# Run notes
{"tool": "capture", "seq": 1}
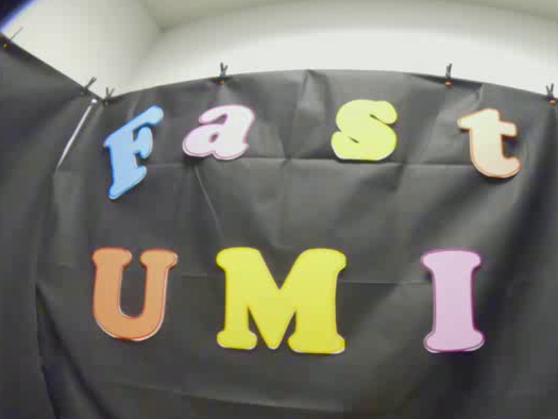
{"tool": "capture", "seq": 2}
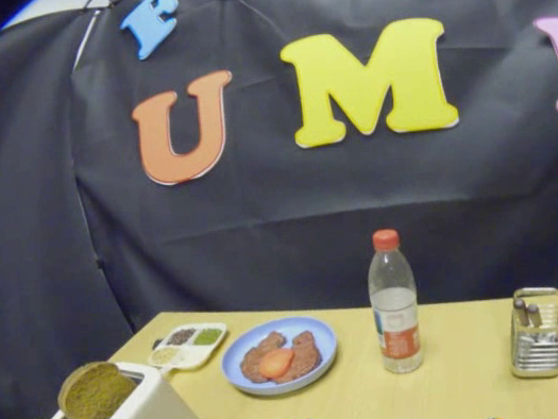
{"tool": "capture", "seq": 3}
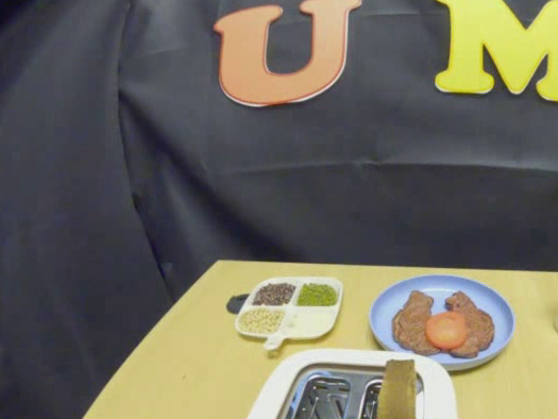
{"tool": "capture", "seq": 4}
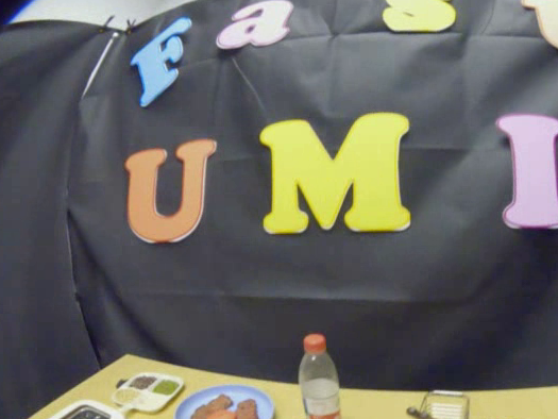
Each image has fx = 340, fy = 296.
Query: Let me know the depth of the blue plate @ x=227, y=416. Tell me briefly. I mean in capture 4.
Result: Looks like 538 mm.
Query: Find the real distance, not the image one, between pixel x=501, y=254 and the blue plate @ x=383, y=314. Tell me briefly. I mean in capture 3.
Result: About 380 mm, straight-line.
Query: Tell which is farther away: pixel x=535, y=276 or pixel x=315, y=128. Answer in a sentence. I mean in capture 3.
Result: Pixel x=315, y=128 sits farther back.
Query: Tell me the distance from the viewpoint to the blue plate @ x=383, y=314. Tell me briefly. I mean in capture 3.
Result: About 455 mm.
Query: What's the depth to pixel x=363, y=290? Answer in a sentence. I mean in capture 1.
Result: I'd say 845 mm.
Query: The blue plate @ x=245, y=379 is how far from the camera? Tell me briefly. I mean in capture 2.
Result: Estimated at 494 mm.
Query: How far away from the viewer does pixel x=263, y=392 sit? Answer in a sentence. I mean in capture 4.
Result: Pixel x=263, y=392 sits about 609 mm away.
